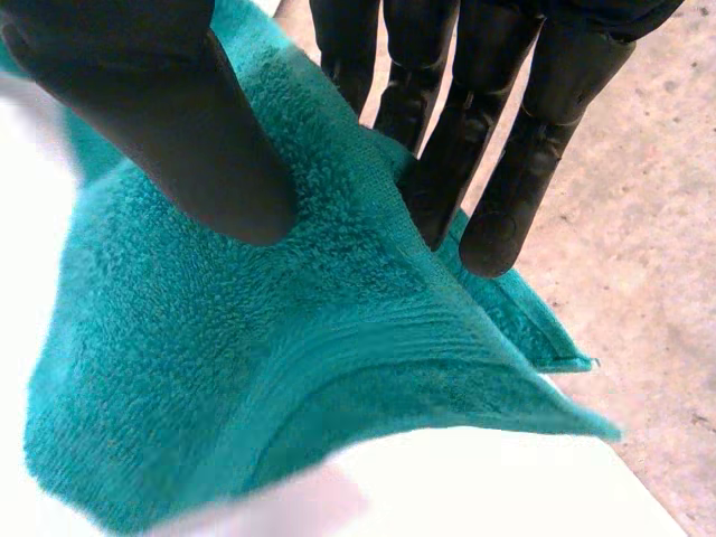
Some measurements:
[request] I want to know how far the surface at (632, 290) is from the camera.
A) 38 inches
B) 21 inches
[reply] B
[request] Is the surface at (648, 391) less than 30 inches from the camera?
A) No
B) Yes
[reply] B
[request] Can you tell if the surface at (696, 126) is more than 8 inches away from the camera?
A) Yes
B) No
[reply] A
[request] Where along the depth axis is the surface at (681, 263), counting from the camera?
A) 9 inches
B) 20 inches
C) 13 inches
D) 31 inches
[reply] B
[request] how far the surface at (632, 290) from the surface at (670, 95)
A) 25 inches
B) 9 inches
C) 15 inches
D) 6 inches
[reply] B
[request] Estimate the true distance between the surface at (681, 263) and the surface at (658, 422).
A) 4 inches
B) 8 inches
[reply] B
[request] What's the depth to the surface at (658, 422)?
A) 42 inches
B) 82 inches
C) 21 inches
D) 162 inches
[reply] C
[request] Any idea how far the surface at (696, 126) is from the surface at (660, 442)?
A) 15 inches
B) 28 inches
[reply] A
